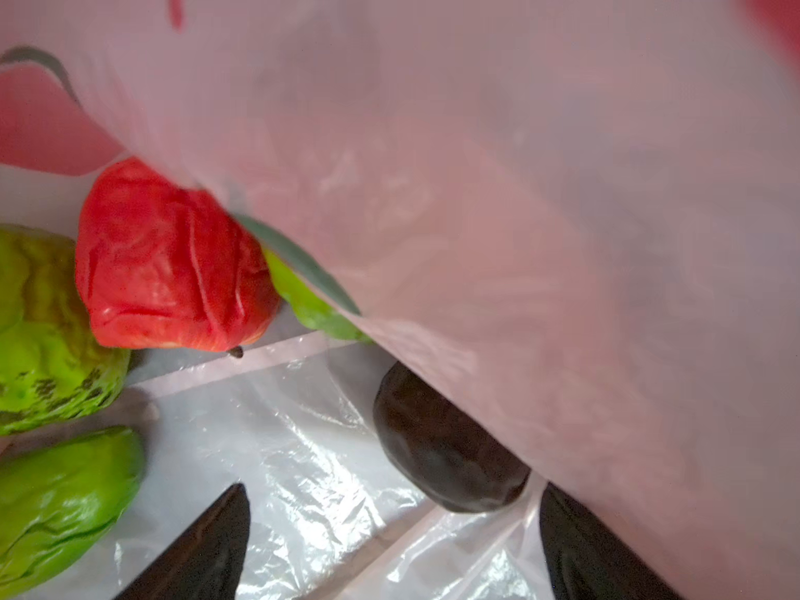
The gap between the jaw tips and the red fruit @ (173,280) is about 9.1 cm.
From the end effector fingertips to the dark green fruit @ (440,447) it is 2.8 cm.
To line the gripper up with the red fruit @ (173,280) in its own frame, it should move 6.8 cm to the left and 4.3 cm up.
